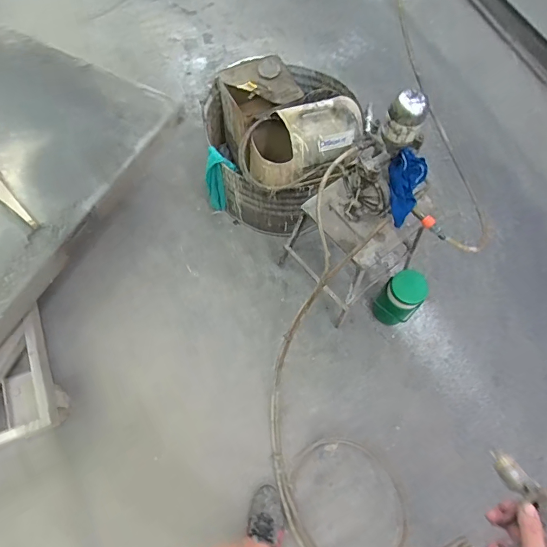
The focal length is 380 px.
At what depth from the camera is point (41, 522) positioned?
1142 millimetres

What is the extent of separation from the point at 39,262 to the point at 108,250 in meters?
0.403

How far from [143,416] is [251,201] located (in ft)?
2.677

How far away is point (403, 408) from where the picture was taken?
1267mm

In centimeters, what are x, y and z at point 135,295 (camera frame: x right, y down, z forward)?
(-50.4, 8.0, 140.4)

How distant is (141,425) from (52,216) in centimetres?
71.6

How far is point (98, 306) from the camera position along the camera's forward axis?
136.6cm

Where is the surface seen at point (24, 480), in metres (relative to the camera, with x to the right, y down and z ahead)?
(-0.759, 0.632, 1.172)

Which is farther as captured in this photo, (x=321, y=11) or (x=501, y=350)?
(x=321, y=11)

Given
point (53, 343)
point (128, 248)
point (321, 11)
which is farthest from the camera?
point (321, 11)

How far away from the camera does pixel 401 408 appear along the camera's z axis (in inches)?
49.92

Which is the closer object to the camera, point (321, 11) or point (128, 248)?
point (128, 248)

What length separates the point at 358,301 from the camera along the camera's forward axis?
1.401 meters

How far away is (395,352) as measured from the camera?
52.99 inches

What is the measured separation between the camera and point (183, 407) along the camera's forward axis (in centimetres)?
129.6

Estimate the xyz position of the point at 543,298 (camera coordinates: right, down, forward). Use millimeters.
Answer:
(1004, 92, 1428)

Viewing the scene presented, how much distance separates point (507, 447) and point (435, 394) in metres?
0.274

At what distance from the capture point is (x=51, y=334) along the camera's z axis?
51.42 inches

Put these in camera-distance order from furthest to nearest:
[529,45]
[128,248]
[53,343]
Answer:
[529,45] → [128,248] → [53,343]

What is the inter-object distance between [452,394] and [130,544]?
1.108 meters

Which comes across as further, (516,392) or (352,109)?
(516,392)

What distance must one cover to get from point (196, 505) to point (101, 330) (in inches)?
25.77

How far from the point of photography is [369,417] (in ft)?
4.143
